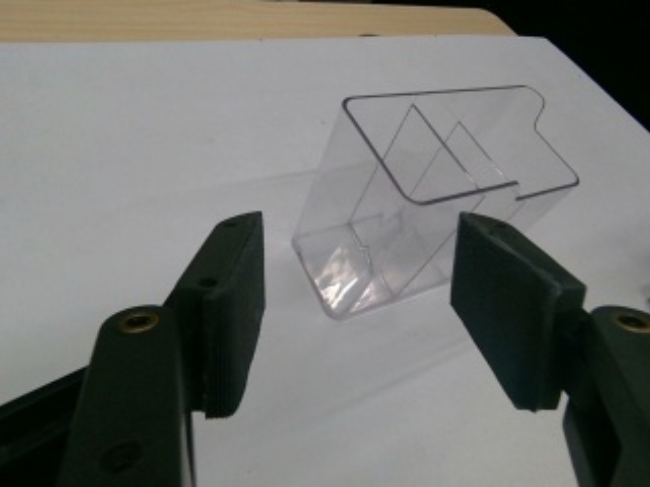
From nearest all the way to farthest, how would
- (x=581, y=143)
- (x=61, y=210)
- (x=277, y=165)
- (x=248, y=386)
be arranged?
(x=248, y=386) → (x=61, y=210) → (x=277, y=165) → (x=581, y=143)

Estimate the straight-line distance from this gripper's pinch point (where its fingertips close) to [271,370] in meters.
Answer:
0.121

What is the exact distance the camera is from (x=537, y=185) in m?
0.241

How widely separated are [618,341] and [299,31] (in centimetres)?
43.6

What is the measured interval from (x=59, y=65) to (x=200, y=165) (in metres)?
0.119

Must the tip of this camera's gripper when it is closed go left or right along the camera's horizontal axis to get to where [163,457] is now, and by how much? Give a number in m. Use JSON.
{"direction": "left", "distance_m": 0.030}

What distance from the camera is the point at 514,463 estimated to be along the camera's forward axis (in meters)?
0.222

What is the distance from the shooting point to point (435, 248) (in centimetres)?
20.8

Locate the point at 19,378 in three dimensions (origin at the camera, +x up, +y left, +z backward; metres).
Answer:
(-0.056, 0.126, -0.182)

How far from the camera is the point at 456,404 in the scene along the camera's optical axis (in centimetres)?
23.1

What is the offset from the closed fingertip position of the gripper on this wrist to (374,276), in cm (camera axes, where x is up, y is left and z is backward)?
(-0.9, -1.1, -9.3)

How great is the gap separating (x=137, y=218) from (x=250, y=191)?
68 mm

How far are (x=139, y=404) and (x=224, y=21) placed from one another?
0.423 m

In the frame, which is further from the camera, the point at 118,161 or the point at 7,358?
the point at 118,161

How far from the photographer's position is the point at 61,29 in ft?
1.105

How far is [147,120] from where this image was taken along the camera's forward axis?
11.14 inches

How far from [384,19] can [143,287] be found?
42.7 centimetres

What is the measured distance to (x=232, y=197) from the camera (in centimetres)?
26.6

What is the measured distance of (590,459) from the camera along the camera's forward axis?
0.065 metres

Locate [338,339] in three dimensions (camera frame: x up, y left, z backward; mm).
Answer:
(-51, -7, -233)

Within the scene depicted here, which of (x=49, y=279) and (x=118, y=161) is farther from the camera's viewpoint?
(x=118, y=161)

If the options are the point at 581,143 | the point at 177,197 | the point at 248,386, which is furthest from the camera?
the point at 581,143

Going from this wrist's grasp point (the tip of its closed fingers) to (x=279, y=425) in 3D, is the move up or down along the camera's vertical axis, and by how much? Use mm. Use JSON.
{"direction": "down", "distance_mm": 76}

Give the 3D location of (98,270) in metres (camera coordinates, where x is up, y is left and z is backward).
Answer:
(-0.014, 0.112, -0.217)

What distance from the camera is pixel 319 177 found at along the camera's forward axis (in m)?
0.216

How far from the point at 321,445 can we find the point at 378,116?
15.3 centimetres

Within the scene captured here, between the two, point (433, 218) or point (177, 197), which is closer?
point (433, 218)
